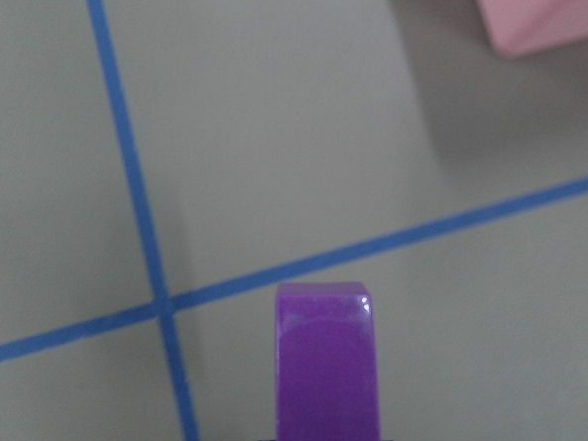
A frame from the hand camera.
The distance from the camera to the point at x=251, y=219 is 293mm.
The depth of the point at x=206, y=98 is 301mm.
The camera depth at the point at x=359, y=18 is 311mm.
